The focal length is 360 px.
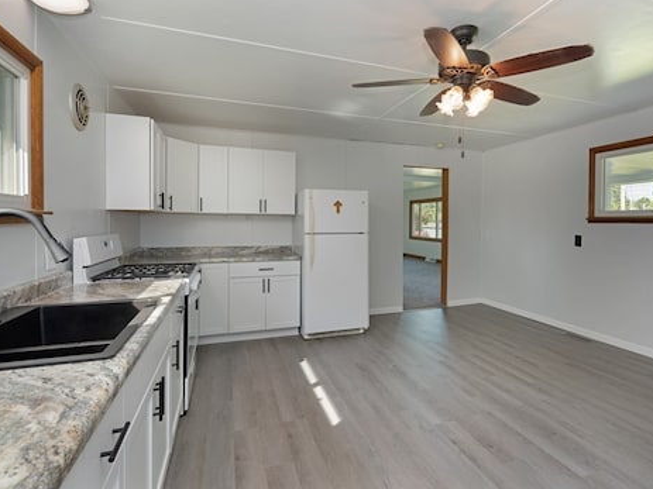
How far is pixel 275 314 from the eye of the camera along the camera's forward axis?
3970 mm

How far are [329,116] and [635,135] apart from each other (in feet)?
10.0

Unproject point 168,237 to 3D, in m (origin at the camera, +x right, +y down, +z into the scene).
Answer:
(-1.72, -0.10, 4.24)

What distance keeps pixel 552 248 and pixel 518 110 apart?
186 cm

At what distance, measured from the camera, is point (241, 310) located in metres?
3.87

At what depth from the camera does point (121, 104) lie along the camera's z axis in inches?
134

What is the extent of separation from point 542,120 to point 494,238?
1.97 metres

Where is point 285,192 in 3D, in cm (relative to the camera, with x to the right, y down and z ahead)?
(-44, -62, 420)

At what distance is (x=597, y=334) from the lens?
3.54 meters

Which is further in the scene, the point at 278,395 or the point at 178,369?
the point at 278,395

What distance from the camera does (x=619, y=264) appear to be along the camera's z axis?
10.9 feet

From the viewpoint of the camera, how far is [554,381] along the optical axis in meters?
2.71

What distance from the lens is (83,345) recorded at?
47.8 inches

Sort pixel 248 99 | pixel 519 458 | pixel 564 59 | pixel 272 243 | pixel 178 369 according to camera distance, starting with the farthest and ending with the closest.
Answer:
pixel 272 243
pixel 248 99
pixel 178 369
pixel 519 458
pixel 564 59

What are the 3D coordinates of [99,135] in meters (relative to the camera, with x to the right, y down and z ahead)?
(-1.58, -0.78, 2.72)

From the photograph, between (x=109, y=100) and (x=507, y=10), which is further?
(x=109, y=100)

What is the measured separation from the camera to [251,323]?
154 inches

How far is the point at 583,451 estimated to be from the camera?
1898 millimetres

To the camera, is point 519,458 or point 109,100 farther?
point 109,100

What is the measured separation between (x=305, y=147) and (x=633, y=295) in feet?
13.0

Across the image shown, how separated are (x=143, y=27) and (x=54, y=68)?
0.50 m

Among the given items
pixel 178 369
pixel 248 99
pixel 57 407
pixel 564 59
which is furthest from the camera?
pixel 248 99

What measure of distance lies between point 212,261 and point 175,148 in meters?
1.19
